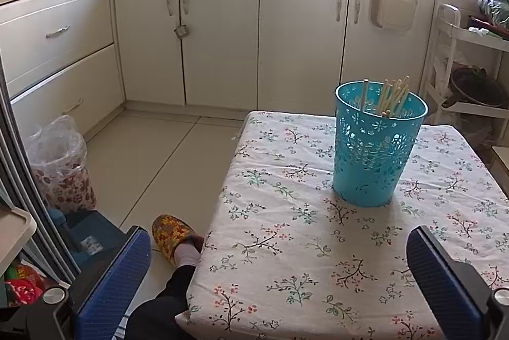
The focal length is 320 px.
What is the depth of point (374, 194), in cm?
44.8
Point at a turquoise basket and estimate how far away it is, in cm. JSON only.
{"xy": [372, 147], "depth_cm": 40.3}
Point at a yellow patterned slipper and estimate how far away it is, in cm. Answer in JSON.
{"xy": [171, 231], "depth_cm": 82.1}
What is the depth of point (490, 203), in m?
0.454
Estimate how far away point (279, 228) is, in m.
0.417
